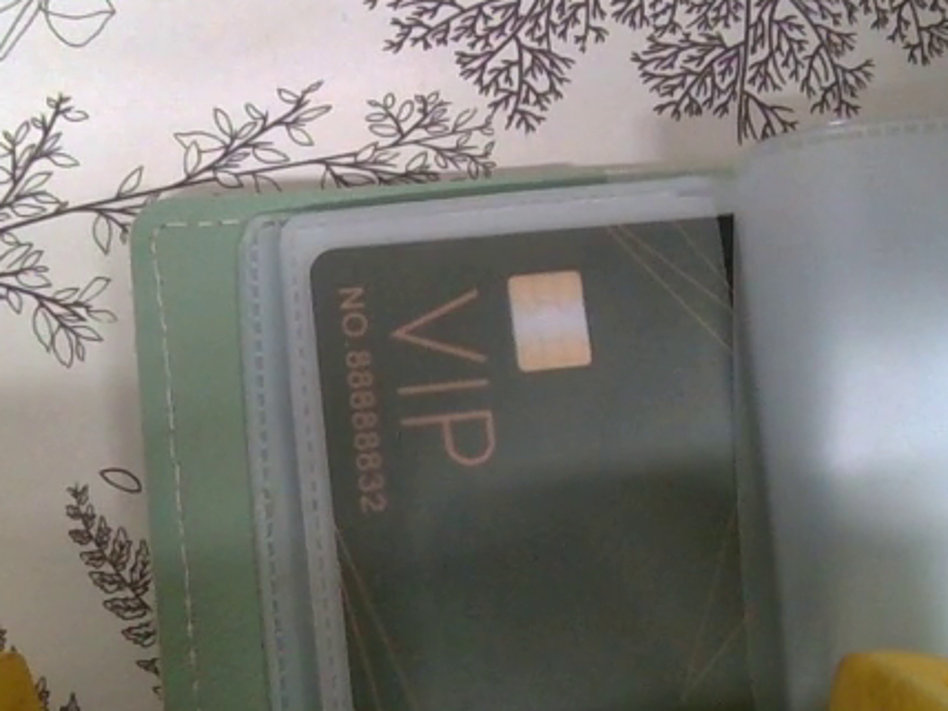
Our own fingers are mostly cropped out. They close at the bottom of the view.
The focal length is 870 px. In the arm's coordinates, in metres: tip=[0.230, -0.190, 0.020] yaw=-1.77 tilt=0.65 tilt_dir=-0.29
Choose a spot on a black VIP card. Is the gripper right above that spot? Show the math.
Black VIP card: at (526, 386)
Spot straight below the gripper: (464, 687)
Offset right in the image ~ 0.008 m
Offset up in the image ~ 0.032 m
Image right, in the arm's axes = (cos(yaw), sin(yaw)) = (cos(-1.77), sin(-1.77)) = (-0.198, -0.980)
Image up, in the arm's axes = (-sin(yaw), cos(yaw)) = (0.980, -0.198)
Move = offset right * image right + offset up * image up = 0.008 * (-0.198, -0.980) + 0.032 * (0.980, -0.198) = (0.030, -0.014) m
Target = tip + move = (0.230, -0.190) + (0.030, -0.014) = (0.260, -0.204) m
Distance to move = sqrt(0.030**2 + (-0.014)**2) = 0.033 m
Lined up (within 0.02 m)? 0.033 >= 0.02, so no
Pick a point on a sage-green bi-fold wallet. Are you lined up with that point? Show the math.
Sage-green bi-fold wallet: at (444, 441)
Spot straight below the gripper: (464, 687)
Offset right in the image ~ -0.002 m
Offset up in the image ~ 0.026 m
Image right, in the arm's axes = (cos(yaw), sin(yaw)) = (cos(-1.77), sin(-1.77)) = (-0.198, -0.980)
Image up, in the arm's axes = (-sin(yaw), cos(yaw)) = (0.980, -0.198)
Move = offset right * image right + offset up * image up = -0.002 * (-0.198, -0.980) + 0.026 * (0.980, -0.198) = (0.026, -0.003) m
Target = tip + move = (0.230, -0.190) + (0.026, -0.003) = (0.256, -0.193) m
Distance to move = sqrt(0.026**2 + (-0.003)**2) = 0.026 m
Lined up (within 0.02 m)? 0.026 >= 0.02, so no
